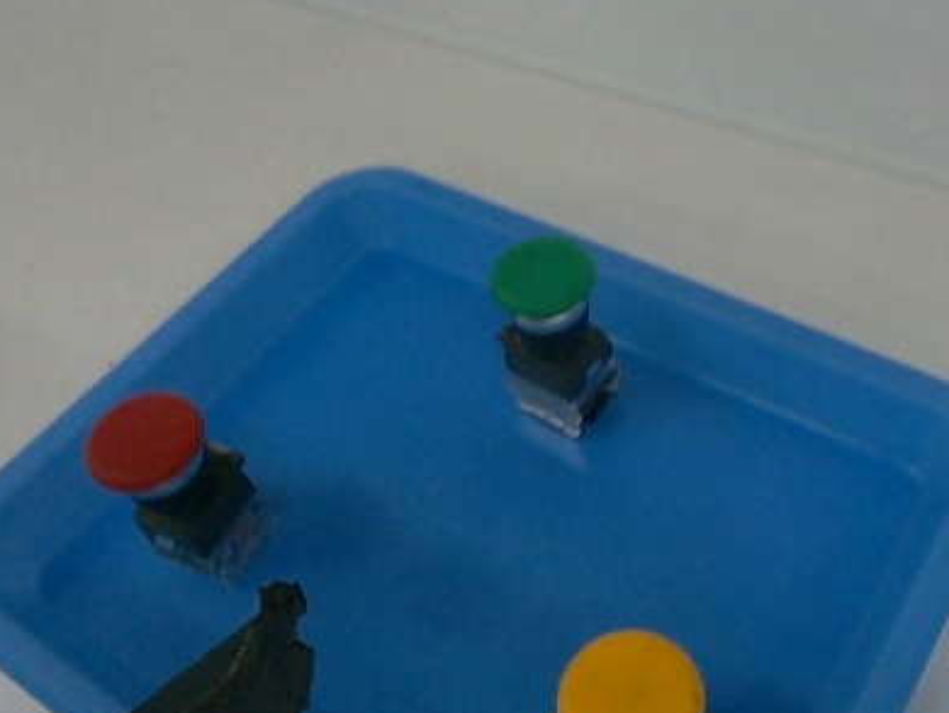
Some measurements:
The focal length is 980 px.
The gripper should point straight at the yellow button near 633,706. How far must it move in each in-plane direction?
Answer:
Left 4 mm and down 117 mm
In which lateral direction, left or right, does the green button near 548,276 sit relative to the gripper?
Answer:
Left
How far must the end effector move forward until its tips are level with the yellow button near 633,706?
Answer:
Approximately 103 mm
fingertips to the green button near 548,276, forward component along the approach axis only?
Answer:
Approximately 245 mm
